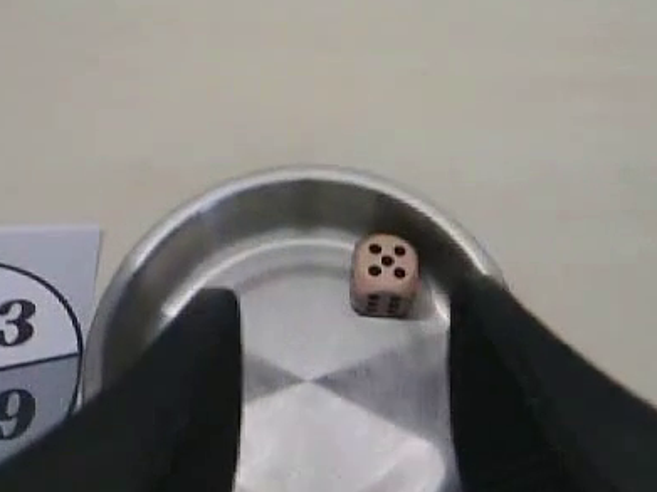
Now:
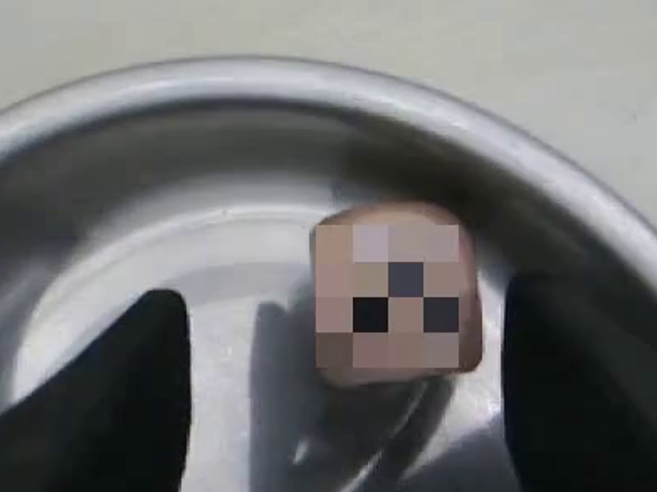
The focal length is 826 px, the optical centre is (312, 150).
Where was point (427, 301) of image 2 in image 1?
[396, 268]
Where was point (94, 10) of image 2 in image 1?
[272, 162]
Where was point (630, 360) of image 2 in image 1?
on the gripper
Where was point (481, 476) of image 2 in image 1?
[405, 361]
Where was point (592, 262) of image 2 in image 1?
[456, 262]
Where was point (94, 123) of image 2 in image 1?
[287, 186]
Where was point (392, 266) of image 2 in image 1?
[385, 256]
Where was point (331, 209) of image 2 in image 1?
[361, 248]
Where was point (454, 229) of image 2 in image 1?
[409, 248]
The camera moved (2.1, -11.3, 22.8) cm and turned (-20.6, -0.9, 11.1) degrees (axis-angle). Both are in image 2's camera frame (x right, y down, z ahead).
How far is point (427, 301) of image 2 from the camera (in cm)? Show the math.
In image 1: (396, 268)
Lens distortion: small
With the camera's turn undone = (396, 268) rotated by (20.6, 0.9, -11.1) degrees = (403, -51)
Shift in y = -51 − 301 = -352 px
Pixels from centre = -51 − 150 = -201 px
Depth = (focal length × move down − pixels from centre × move ahead) ÷ shift = (826 × (-11.3) − (-201) × 22.8) ÷ (-352) = (-9333.8 − (-4582.8)) ÷ (-352) = -4751 ÷ (-352) = 13.5 cm
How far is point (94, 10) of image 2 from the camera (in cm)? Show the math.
In image 1: (272, 162)
Lens distortion: small
With the camera's turn undone = (272, 162) rotated by (20.6, 0.9, -11.1) degrees = (256, -138)
Shift in x = 256 − 94 = 162 px
Pixels from centre = 256 − 312 = -56 px
Depth = (focal length × move right − pixels from centre × move ahead) ÷ shift = (826 × 2.1 − (-56) × 22.8) ÷ 162 = (1734.6 − (-1276.8)) ÷ 162 = 3011.4 ÷ 162 = 18.6 cm
